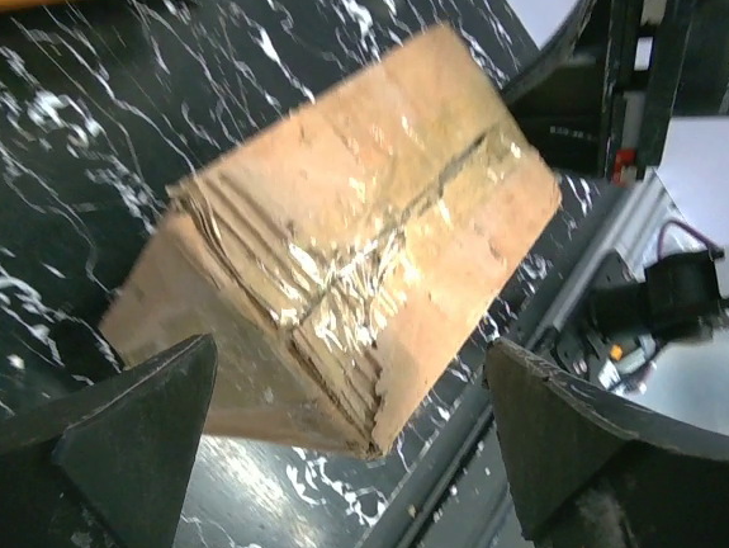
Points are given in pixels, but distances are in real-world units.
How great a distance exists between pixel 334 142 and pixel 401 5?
458 millimetres

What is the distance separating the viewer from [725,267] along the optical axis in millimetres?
455

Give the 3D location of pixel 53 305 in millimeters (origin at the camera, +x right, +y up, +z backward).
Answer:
(-196, -20, -305)

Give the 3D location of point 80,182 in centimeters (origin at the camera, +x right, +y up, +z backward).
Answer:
(-19.4, 6.3, -33.2)

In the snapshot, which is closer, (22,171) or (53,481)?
(53,481)

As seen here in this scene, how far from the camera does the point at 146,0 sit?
393mm

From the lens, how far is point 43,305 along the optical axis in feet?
0.992

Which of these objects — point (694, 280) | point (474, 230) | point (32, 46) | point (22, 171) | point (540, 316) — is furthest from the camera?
point (540, 316)

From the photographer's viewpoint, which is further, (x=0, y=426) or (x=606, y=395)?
(x=606, y=395)

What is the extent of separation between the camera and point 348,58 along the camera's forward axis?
49.1 cm

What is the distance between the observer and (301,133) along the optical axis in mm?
170

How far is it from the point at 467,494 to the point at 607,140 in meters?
0.329

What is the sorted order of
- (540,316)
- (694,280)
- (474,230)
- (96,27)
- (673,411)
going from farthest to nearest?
1. (673,411)
2. (540,316)
3. (694,280)
4. (96,27)
5. (474,230)

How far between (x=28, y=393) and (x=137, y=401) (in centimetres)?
25.1

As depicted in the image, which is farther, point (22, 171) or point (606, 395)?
point (22, 171)

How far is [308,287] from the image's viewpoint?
15.5 cm

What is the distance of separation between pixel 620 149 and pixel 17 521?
24.8 cm

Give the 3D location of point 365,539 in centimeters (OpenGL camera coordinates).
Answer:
(0.1, -20.6, -37.7)

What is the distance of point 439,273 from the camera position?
0.612ft

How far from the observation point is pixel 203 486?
0.324m

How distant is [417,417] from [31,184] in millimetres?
340

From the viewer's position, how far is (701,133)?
0.699 meters

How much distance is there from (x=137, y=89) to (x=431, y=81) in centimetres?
26.2
